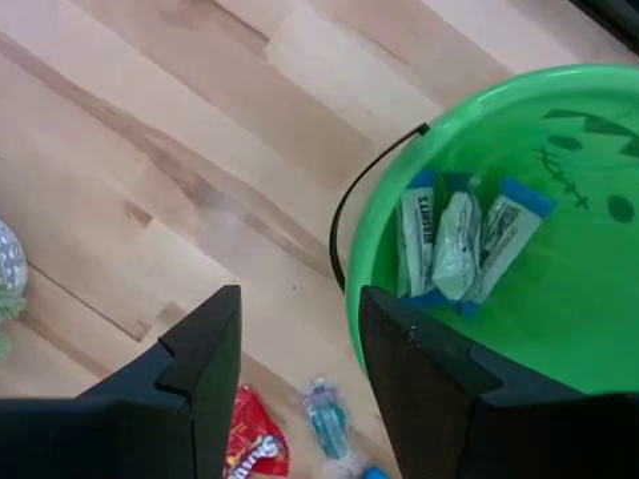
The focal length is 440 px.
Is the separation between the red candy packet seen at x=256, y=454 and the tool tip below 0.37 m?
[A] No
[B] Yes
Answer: B
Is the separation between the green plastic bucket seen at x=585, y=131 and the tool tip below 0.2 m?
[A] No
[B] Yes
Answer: B
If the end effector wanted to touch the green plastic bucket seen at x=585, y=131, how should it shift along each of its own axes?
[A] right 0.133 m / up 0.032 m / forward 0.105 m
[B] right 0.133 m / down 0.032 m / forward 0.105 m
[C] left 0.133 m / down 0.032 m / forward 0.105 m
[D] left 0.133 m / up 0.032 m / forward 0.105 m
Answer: A
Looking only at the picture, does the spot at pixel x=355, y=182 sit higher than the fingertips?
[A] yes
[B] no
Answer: A
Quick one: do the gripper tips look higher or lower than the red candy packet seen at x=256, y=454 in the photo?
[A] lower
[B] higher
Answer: B
